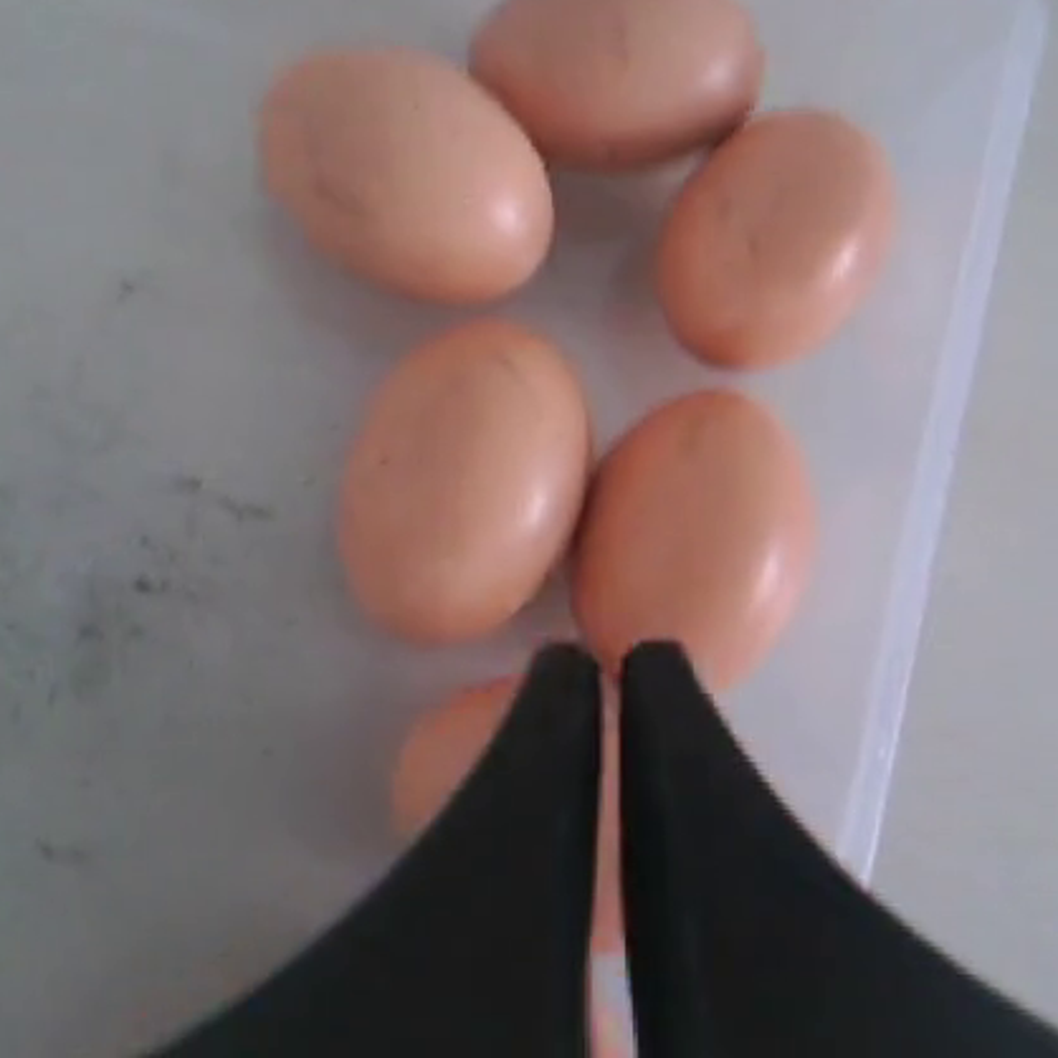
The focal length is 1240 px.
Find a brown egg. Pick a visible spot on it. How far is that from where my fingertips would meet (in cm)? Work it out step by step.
Where the fingertips would meet: at (621, 729), depth ≈ 12.0 cm
Brown egg: at (398, 165), depth ≈ 21.4 cm
Ahead = object depth - fingertip depth = 21.4 - 12.0 = 9.4 cm
Right of the fingertips ≈ -3.9 cm
Down from the fingertips ≈ -7.2 cm
Distance = √(ahead² + right² + down²) = √(9.4² + (-3.9)² + (-7.2)²) = 12.5 cm
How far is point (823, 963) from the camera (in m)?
0.068
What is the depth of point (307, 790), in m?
0.223
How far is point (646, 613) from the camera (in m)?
0.205
